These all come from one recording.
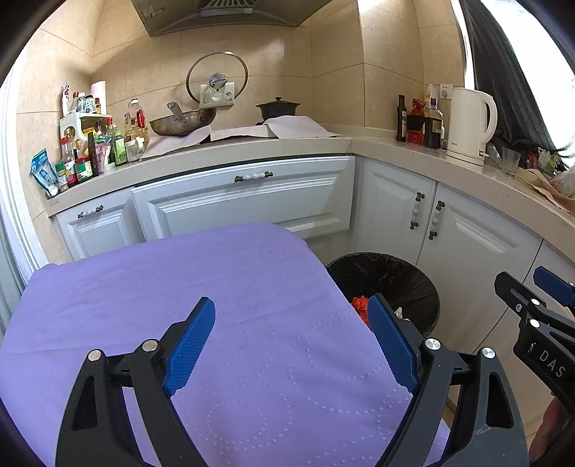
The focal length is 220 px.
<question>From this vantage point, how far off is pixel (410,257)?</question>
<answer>642 mm</answer>
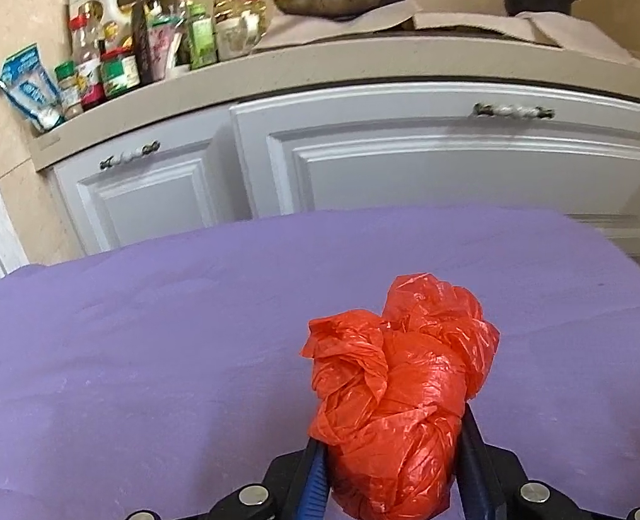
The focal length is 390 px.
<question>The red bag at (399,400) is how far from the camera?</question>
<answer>89 mm</answer>
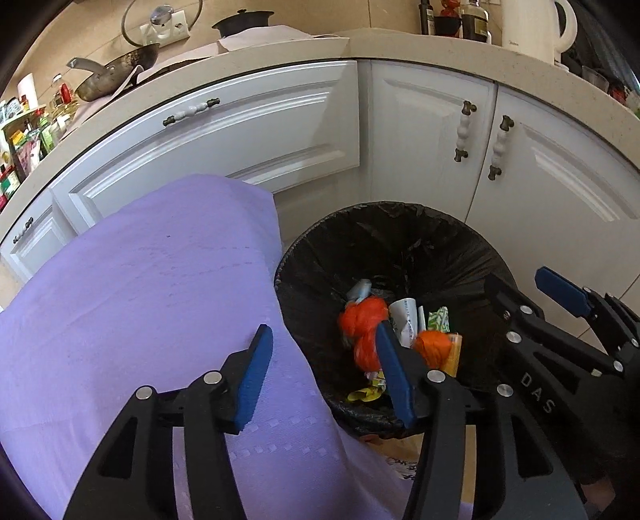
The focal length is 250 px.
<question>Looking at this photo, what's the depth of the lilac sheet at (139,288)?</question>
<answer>156 mm</answer>
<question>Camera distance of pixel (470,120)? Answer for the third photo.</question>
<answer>302 mm</answer>
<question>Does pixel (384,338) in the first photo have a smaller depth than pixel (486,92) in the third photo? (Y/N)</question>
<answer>Y</answer>
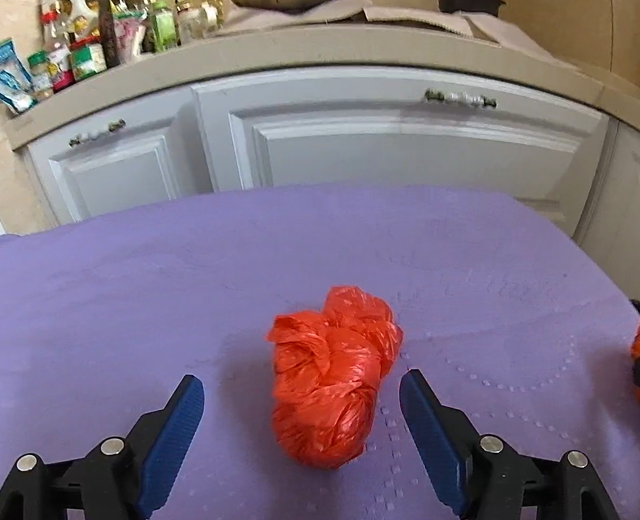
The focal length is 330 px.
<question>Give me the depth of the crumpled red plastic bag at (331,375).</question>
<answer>112 mm</answer>
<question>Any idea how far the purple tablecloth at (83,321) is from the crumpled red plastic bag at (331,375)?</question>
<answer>186 mm</answer>
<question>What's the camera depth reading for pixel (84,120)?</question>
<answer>416 mm</answer>
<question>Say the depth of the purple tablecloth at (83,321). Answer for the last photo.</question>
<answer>184 mm</answer>
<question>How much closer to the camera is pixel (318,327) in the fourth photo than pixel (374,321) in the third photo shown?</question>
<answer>110 mm</answer>
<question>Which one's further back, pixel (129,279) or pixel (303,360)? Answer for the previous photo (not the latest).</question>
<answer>pixel (129,279)</answer>
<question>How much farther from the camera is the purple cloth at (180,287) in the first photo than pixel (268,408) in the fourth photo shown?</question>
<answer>179 mm</answer>
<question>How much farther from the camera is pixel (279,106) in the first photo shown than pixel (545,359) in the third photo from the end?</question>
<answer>644 mm</answer>
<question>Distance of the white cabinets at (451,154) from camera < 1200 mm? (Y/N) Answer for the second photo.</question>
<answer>Y</answer>
